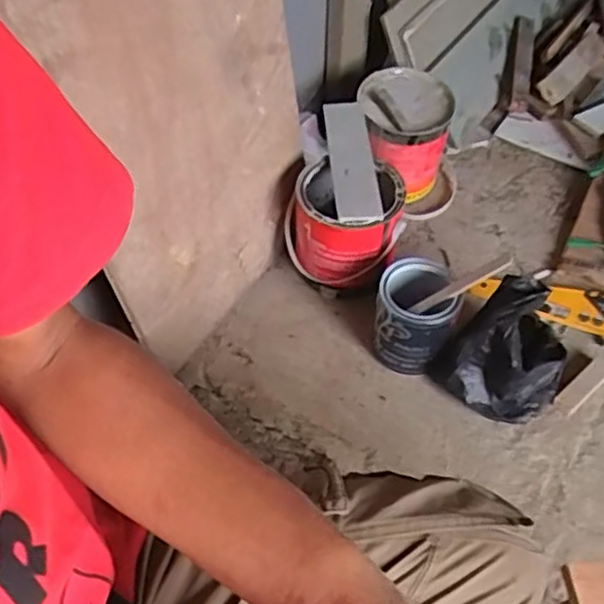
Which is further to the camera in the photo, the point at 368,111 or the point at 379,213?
the point at 368,111

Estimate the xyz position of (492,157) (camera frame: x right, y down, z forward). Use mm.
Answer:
(338, -258, 1222)

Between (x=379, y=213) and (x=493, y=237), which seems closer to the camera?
(x=379, y=213)

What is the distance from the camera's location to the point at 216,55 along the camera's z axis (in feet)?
2.566

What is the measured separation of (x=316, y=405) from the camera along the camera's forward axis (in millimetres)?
922

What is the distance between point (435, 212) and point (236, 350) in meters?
0.412

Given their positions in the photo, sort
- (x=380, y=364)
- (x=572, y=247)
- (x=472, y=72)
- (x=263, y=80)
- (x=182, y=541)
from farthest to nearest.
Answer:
(x=472, y=72), (x=572, y=247), (x=380, y=364), (x=263, y=80), (x=182, y=541)

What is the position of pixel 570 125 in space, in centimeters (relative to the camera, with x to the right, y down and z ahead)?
(48.3, -31.7, 123.9)

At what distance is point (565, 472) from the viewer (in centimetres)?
86.4

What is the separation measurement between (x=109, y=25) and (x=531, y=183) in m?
0.792

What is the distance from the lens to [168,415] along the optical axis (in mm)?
377

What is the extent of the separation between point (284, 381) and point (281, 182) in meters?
0.290

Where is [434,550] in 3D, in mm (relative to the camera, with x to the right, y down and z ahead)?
(104, 194, 533)

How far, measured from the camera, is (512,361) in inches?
33.11

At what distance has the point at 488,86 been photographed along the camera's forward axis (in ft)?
4.237

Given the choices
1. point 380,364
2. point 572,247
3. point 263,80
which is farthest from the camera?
point 572,247

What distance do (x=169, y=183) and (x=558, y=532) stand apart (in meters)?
0.621

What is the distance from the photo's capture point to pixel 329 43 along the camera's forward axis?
111.1cm

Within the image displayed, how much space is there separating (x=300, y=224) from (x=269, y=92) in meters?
0.180

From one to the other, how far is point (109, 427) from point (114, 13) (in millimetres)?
439

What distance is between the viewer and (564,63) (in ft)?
4.094

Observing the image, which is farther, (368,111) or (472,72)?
(472,72)

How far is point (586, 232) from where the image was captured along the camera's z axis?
42.99 inches
